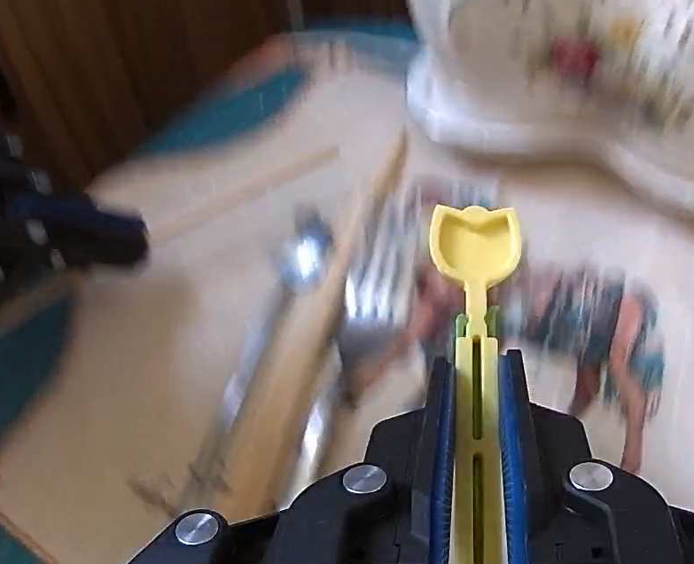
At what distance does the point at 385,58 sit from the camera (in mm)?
302

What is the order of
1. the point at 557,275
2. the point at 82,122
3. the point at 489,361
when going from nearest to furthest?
the point at 489,361 < the point at 557,275 < the point at 82,122

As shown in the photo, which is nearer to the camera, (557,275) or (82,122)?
(557,275)

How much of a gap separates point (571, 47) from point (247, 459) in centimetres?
17.5

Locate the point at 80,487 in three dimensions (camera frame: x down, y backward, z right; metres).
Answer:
(0.072, -0.168, -0.098)

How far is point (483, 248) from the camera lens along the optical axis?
14.3cm

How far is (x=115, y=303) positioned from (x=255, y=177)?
0.089 metres

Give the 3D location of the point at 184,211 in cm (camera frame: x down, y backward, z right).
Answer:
(-3.1, -25.0, -7.8)

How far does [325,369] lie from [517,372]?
84mm

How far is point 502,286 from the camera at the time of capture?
0.188 metres

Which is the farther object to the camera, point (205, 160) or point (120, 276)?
point (205, 160)

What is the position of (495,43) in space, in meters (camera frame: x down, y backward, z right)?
(-0.086, -0.177, 0.051)

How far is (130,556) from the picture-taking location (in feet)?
0.490

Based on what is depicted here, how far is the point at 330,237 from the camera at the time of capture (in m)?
0.220

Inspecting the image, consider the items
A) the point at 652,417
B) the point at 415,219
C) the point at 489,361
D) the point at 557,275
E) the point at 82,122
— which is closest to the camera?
the point at 489,361

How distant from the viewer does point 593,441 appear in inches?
5.66

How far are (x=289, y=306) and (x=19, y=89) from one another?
365 millimetres

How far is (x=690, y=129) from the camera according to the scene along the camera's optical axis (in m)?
0.152

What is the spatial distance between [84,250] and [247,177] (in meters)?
0.094

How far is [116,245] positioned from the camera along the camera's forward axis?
19.9cm

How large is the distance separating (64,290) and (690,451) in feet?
0.838

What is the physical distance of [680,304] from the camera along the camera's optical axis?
164 mm

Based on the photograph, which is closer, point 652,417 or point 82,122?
point 652,417
